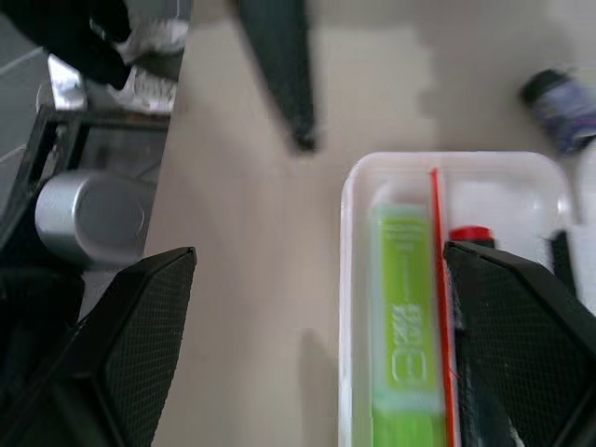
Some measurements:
the green marker located at (406,317) distance from lens = 13.9 cm
measured depth of the spot at pixel (201,176) = 18.1 cm
shallower of the spot at pixel (209,167) and the spot at pixel (517,261) = the spot at pixel (517,261)
more remote of the spot at pixel (323,375) and the spot at pixel (419,22) = the spot at pixel (419,22)
depth of the spot at pixel (587,262) = 13.4 cm
the spot at pixel (517,261) distance from the green marker located at (406,317) = 6.8 cm
